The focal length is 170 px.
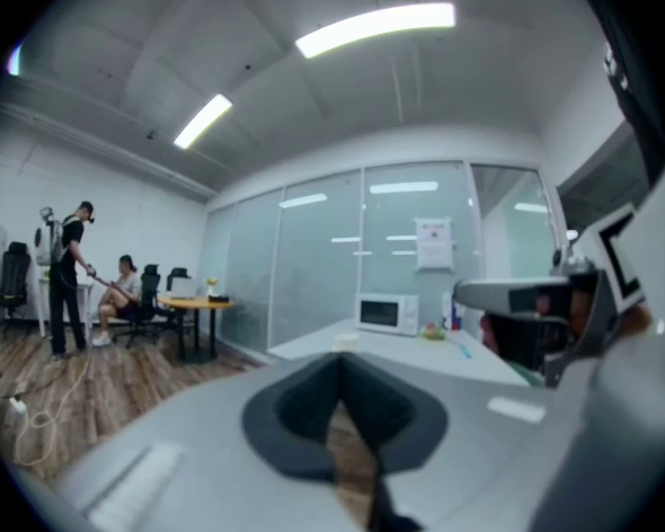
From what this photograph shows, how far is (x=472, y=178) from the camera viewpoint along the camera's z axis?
122.0cm

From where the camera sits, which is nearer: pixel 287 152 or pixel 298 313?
pixel 298 313

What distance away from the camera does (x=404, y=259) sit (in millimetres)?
1417

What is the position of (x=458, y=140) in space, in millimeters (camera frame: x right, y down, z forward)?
(1336, -1366, 1325)

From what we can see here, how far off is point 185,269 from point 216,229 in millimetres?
946

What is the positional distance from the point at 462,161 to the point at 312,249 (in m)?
1.804

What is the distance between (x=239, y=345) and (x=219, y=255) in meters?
1.496

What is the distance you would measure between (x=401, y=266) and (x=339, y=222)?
763 mm

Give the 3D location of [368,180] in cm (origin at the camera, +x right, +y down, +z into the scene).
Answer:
(36.9, -89.9, 166.2)

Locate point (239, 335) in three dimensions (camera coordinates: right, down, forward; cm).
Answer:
(-132.5, 97.9, 214.5)

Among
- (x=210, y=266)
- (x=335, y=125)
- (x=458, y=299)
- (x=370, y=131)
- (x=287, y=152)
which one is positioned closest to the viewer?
(x=458, y=299)

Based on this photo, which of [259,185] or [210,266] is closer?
[259,185]

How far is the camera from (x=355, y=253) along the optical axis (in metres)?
1.609

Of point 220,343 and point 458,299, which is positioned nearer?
point 458,299

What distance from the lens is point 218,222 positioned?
2.733 m

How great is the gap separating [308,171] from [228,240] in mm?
1655

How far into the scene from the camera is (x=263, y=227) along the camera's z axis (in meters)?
2.184

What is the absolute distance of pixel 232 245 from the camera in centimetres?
242.6

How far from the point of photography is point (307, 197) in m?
1.949

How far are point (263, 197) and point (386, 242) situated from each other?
186.2cm

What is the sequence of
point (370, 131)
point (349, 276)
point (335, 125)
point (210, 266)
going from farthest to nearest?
point (210, 266) → point (335, 125) → point (370, 131) → point (349, 276)

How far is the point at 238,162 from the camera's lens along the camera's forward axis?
279.5 centimetres

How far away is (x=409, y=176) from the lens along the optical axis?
4.901 ft
